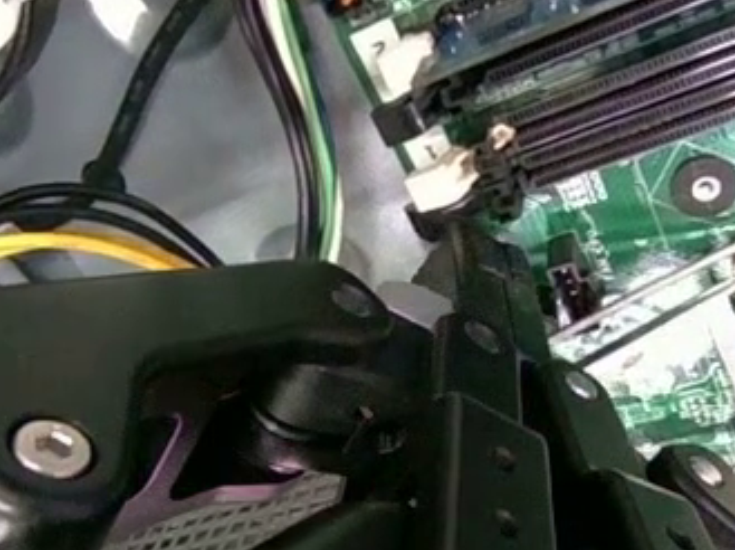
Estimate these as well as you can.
How far into the scene is the spot at (211, 10), counting from the camera? Answer in a sentence.

The camera is 16.9 cm from the spot at (211, 10).

Is the spot at (479, 258) out past 6 cm from the camera? (Y/N)

Y

Tell me how much more distant the spot at (597, 215) is than the spot at (325, 517). Tell me briefly.

Estimated 8.0 cm.

the depth at the spot at (338, 244)? Tell me briefly.

Maybe 17.0 cm.

